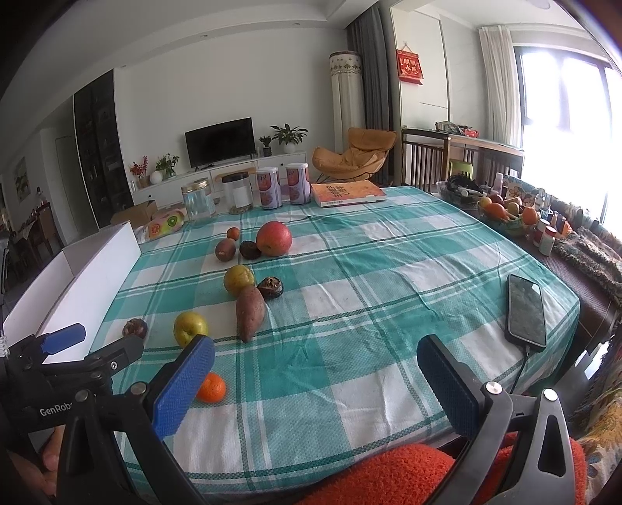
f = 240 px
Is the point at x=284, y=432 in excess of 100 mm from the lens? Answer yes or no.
yes
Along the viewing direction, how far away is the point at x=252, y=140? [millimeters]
2599 mm
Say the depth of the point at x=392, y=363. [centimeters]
24.1 cm
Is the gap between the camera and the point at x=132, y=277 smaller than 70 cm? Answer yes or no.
yes
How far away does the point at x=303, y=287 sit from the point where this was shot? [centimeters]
37.1 cm
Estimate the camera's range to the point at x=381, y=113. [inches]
86.3 in
